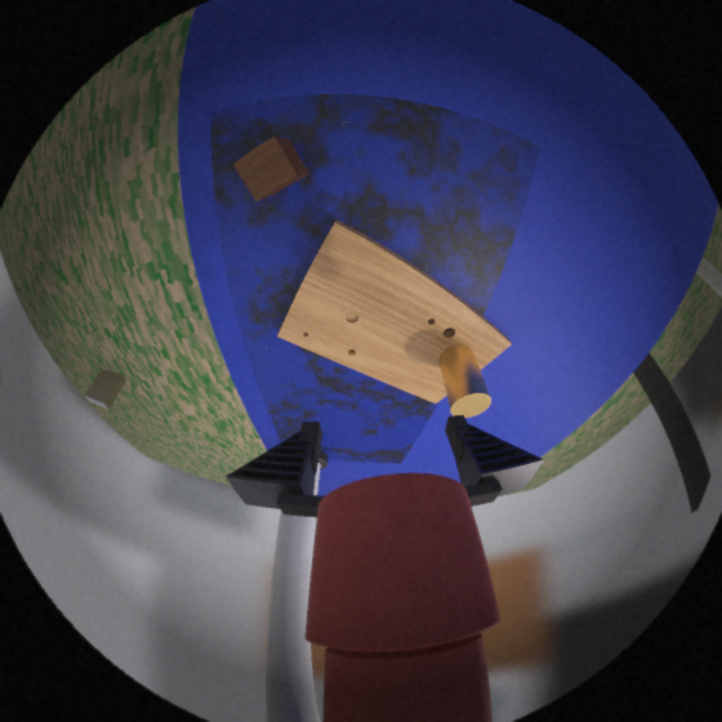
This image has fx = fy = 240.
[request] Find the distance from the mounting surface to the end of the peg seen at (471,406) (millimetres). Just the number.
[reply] 59
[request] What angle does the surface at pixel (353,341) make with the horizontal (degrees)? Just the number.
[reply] 0
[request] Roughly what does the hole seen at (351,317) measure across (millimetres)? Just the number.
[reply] 12
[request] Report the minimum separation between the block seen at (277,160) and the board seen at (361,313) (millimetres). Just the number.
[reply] 40
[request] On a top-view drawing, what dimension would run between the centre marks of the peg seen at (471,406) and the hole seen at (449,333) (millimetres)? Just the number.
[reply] 36
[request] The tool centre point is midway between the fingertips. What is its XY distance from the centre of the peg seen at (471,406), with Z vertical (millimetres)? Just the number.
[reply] 94
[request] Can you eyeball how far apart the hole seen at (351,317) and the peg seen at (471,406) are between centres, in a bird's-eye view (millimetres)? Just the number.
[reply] 115
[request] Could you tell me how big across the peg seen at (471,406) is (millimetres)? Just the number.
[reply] 38
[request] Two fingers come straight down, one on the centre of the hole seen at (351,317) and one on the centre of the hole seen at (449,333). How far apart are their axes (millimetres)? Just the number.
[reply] 90
